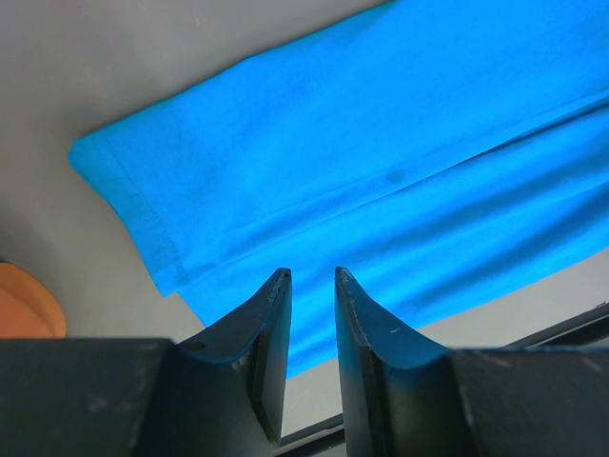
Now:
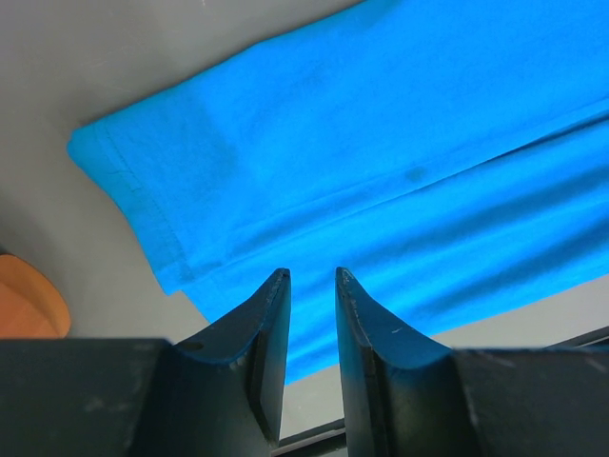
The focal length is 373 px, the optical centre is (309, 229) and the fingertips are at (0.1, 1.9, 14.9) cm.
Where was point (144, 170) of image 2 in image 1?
[141, 177]
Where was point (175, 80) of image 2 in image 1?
[170, 93]
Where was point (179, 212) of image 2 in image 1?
[174, 217]
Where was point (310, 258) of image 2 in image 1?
[300, 257]
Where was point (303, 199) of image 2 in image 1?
[292, 201]
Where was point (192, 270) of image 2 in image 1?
[187, 272]
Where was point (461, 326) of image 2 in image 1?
[446, 318]
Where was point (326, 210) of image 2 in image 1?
[314, 212]
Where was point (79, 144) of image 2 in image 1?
[80, 153]
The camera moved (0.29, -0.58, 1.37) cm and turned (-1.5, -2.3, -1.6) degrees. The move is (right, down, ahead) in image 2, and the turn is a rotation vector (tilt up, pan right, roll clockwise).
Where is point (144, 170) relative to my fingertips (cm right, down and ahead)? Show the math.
Match in image 1: (141, 177)
Lens distortion: small
Corrected for the turn = (141, 177) rotated by (1.5, 2.3, 1.6) degrees = (160, 164)
Parallax in x = 160 - 144 = 16 px
Pixels from centre = 160 - 309 = -149 px
Depth = (focal length * move right - pixels from centre * move ahead) / parallax = (373 * 0.29 - (-149) * 1.37) / 16 = (108.17 - (-204.13)) / 16 = 312.3 / 16 = 19.5 cm
Right of the camera = (x - centre x) * depth / focal length = (144 - 309) * 19.5 / 373 = -8.6 cm
Down from the camera = (y - centre y) * depth / focal length = (170 - 229) * 19.5 / 373 = -3.1 cm
From the fingertips = (right, down, depth) - fingertips = (-8.6, -3.1, 19.5) - (0.1, 1.9, 14.9) = (-8.7, -5.0, 4.6) cm
Between the fingers? no
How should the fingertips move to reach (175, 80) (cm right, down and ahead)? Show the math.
Match in image 1: (170, 93)
Lens distortion: small
Corrected for the turn = (170, 93) rotated by (1.5, 2.3, 1.6) degrees = (189, 80)
Parallax in x = 189 - 175 = 14 px
Pixels from centre = 189 - 309 = -120 px
Depth = (focal length * move right - pixels from centre * move ahead) / parallax = (373 * 0.29 - (-120) * 1.37) / 14 = (108.17 - (-164.4)) / 14 = 272.57 / 14 = 19.5 cm
Right of the camera = (x - centre x) * depth / focal length = (175 - 309) * 19.5 / 373 = -7.0 cm
Down from the camera = (y - centre y) * depth / focal length = (80 - 229) * 19.5 / 373 = -7.8 cm
From the fingertips = (right, down, depth) - fingertips = (-7.0, -7.8, 19.5) - (0.1, 1.9, 14.9) = (-7.1, -9.7, 4.6) cm
Between the fingers? no
